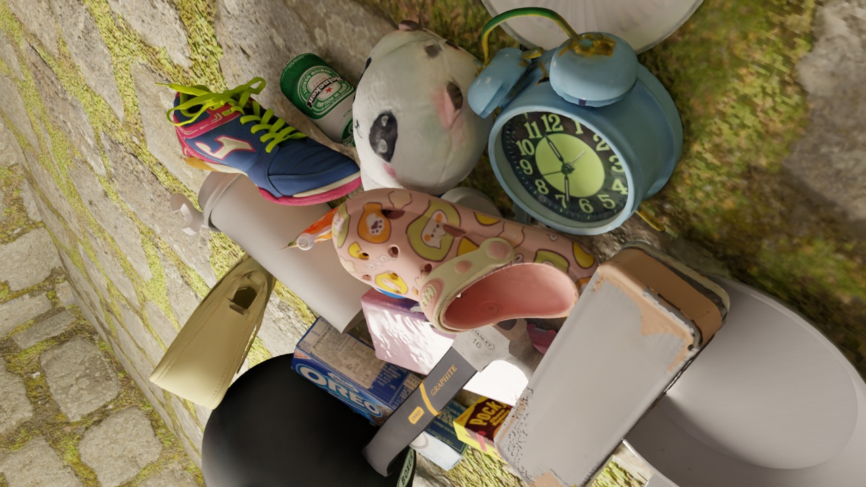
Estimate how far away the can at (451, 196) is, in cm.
56.4
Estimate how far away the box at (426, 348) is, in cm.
60.8
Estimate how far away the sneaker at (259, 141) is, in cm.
57.8
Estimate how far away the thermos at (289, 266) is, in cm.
71.6
